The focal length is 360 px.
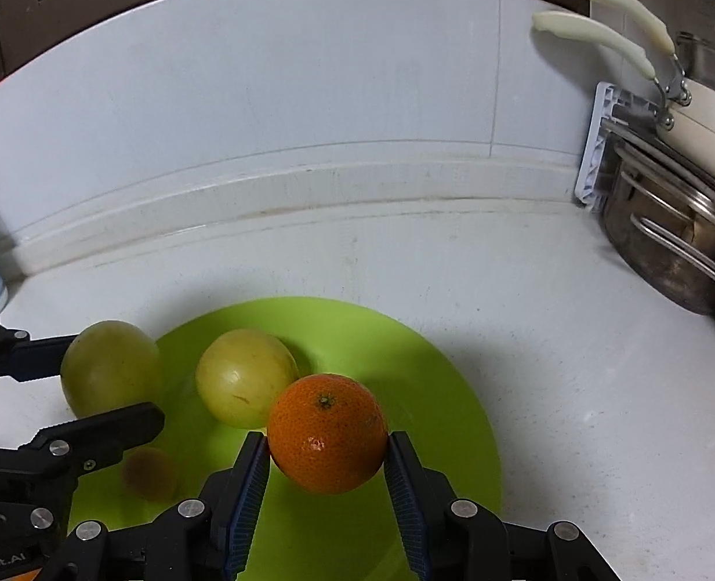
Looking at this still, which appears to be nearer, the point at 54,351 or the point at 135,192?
the point at 54,351

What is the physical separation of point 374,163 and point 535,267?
0.18m

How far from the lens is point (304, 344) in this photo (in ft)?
0.67

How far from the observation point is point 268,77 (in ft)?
0.90

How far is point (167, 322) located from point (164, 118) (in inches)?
7.78

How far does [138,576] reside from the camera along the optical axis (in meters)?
0.05

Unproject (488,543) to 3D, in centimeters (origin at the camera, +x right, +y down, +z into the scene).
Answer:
(2.9, 5.1, 5.8)

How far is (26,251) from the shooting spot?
0.29 metres

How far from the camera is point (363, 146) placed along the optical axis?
1.100 ft

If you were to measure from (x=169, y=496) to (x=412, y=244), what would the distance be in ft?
0.85

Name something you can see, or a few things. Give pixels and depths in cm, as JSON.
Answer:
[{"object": "orange", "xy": [327, 432], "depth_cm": 9.7}, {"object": "green plate", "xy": [460, 409], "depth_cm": 16.1}]

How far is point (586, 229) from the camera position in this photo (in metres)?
0.34

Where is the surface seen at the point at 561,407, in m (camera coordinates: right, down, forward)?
(0.123, 0.064, 0.180)

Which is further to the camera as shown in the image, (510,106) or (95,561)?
(510,106)

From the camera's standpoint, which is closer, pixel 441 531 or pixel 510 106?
pixel 441 531

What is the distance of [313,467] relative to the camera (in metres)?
0.10

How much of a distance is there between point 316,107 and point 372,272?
168 millimetres

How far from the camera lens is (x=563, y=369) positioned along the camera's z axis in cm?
20.1
